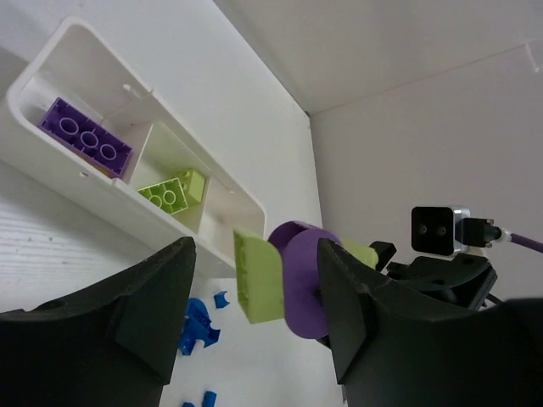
[INFO] the purple brick at column 64, row 123 left-right relation to gripper: left
[INFO] jaw tips to the purple brick at column 64, row 123 forward along the gripper's axis (mm): 121
[INFO] TCP-closest the white tray at column 76, row 68 or the green brick at column 259, row 264: green brick
